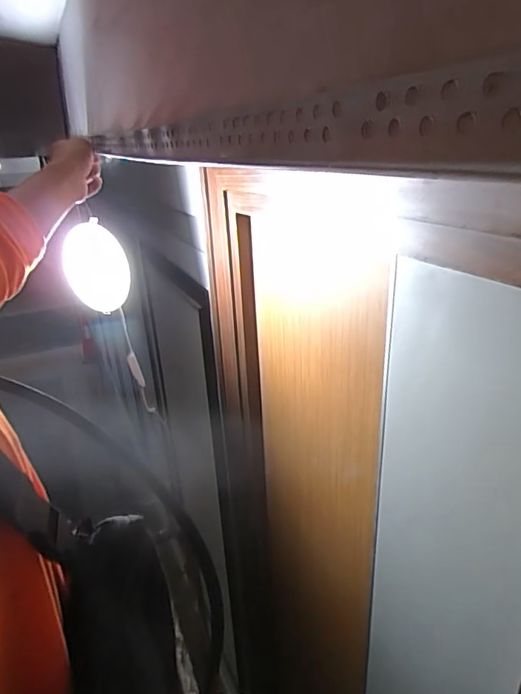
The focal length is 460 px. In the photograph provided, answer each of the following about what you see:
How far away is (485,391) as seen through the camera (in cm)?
64.9

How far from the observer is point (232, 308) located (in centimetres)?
123.8

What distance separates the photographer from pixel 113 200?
2.065m

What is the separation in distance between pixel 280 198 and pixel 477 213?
49.5 cm

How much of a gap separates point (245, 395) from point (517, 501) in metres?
0.917

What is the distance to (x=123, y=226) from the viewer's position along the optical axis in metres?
2.089

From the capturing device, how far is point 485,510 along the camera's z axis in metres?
0.664

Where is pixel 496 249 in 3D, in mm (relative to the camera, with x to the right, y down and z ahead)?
(235, -97, 461)

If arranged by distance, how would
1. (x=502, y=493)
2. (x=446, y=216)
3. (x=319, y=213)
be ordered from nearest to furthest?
(x=446, y=216) → (x=502, y=493) → (x=319, y=213)

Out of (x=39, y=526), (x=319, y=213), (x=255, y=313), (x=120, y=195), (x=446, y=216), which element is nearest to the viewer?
(x=39, y=526)

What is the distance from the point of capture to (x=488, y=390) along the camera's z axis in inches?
25.42

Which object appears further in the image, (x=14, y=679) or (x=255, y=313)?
(x=255, y=313)

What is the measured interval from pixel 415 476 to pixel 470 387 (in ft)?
0.559

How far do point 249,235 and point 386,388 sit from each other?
485 millimetres

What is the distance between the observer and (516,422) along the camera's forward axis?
24.77 inches

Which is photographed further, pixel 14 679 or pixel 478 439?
pixel 478 439

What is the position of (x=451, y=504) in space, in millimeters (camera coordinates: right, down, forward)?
(287, 236, 694)

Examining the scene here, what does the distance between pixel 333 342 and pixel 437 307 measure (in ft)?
0.855

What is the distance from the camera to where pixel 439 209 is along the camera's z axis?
50.5 cm

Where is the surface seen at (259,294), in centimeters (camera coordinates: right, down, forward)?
(-0.3, -12.4, 110.2)

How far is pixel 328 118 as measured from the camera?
0.494 ft

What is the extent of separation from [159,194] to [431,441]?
1.666 metres

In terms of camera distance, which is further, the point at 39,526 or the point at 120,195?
the point at 120,195
